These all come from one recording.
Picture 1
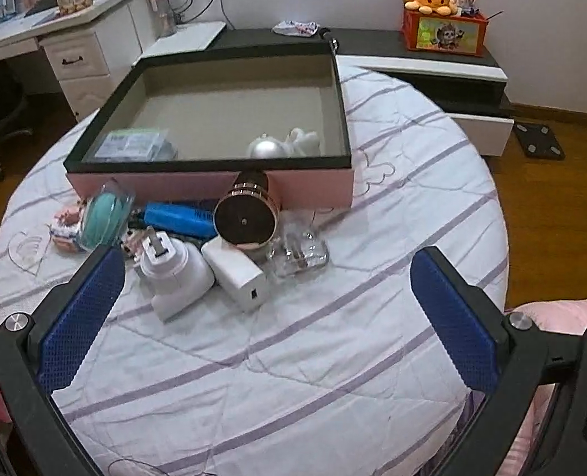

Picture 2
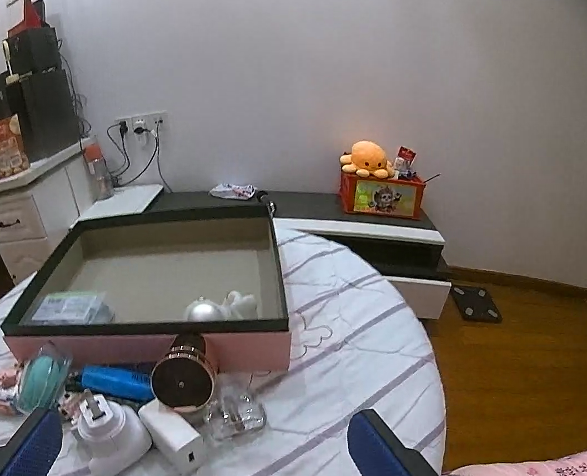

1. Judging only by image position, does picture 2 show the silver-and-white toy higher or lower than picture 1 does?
Lower.
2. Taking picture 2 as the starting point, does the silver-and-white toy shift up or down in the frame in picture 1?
Up.
